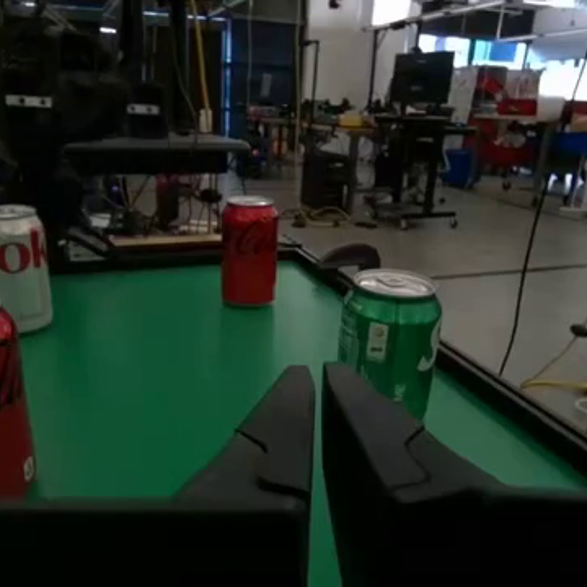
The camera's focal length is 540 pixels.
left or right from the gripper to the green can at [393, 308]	right
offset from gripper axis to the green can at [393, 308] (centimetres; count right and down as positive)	(7.7, 6.6)
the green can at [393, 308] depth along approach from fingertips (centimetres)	21.1
